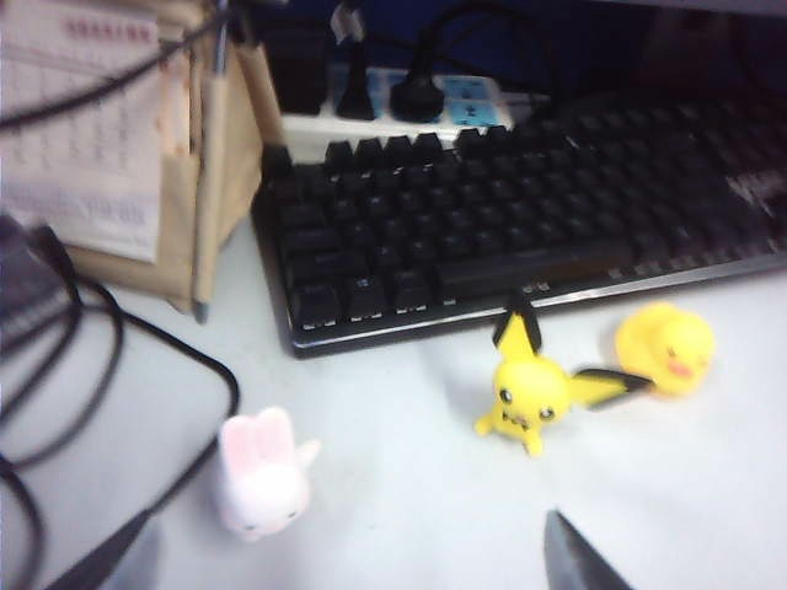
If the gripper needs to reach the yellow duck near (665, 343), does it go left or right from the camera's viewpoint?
right
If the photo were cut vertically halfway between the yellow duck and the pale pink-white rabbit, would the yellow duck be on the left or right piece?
right
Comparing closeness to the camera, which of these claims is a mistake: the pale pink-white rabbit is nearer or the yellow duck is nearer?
the yellow duck is nearer
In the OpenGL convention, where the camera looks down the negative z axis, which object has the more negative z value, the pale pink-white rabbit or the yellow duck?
the yellow duck
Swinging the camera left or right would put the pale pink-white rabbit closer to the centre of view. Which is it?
left
